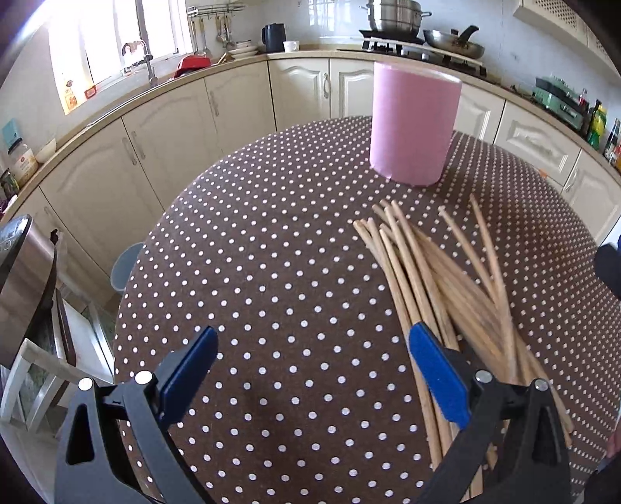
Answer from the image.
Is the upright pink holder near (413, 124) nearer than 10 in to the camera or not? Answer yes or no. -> yes
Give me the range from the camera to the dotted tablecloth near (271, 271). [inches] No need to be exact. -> 6 in
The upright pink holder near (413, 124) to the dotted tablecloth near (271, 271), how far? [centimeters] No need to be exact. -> 16 cm
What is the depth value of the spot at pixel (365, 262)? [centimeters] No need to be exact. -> 16 cm
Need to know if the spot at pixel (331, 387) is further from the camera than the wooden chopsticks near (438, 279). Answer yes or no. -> no
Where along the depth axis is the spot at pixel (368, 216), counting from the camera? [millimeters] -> 184 mm
